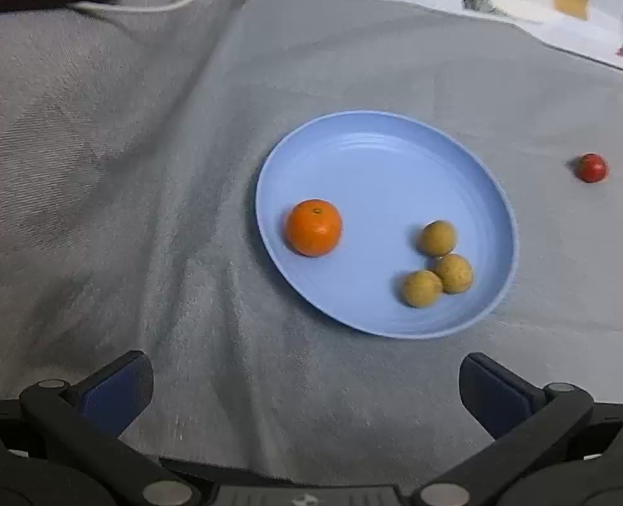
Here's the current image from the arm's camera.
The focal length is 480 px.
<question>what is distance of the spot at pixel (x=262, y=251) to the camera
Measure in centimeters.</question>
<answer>Close to 31.7 centimeters.</answer>
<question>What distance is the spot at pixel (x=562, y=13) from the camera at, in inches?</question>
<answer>It's 22.4 inches away.</answer>
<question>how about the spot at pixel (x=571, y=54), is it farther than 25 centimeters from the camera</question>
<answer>Yes.</answer>
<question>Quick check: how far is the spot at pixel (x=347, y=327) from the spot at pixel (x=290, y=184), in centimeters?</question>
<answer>It comes to 11.4 centimeters.</answer>
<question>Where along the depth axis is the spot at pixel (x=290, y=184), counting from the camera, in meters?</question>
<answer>The depth is 0.347 meters.</answer>
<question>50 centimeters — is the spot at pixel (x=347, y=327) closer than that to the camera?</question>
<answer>Yes.</answer>
